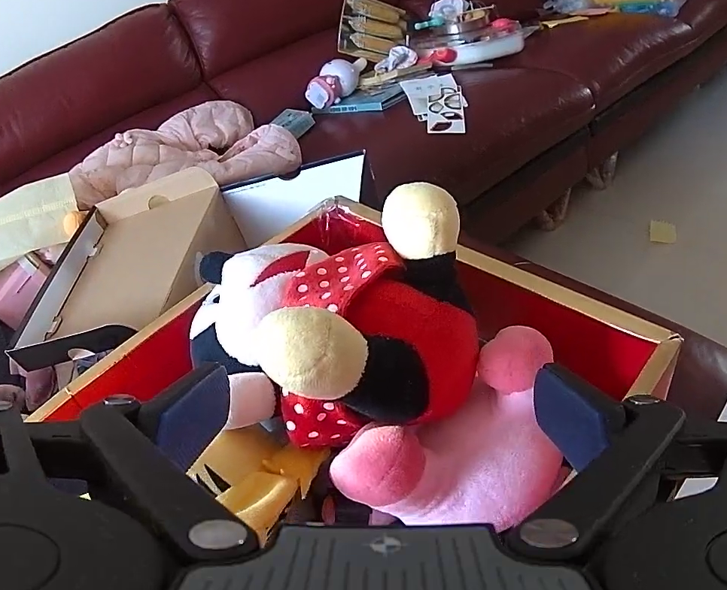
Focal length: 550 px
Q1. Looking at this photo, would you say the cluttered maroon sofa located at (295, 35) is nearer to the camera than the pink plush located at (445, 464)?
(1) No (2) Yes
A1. 1

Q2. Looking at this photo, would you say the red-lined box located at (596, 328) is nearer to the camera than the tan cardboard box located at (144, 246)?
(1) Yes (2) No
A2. 1

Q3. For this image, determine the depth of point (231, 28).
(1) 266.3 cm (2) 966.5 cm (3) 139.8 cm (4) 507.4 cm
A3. 3

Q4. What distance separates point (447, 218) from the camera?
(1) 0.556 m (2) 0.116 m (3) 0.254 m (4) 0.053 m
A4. 3

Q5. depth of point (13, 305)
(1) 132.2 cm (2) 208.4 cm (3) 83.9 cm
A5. 3

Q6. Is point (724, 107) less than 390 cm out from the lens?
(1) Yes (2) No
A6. 1

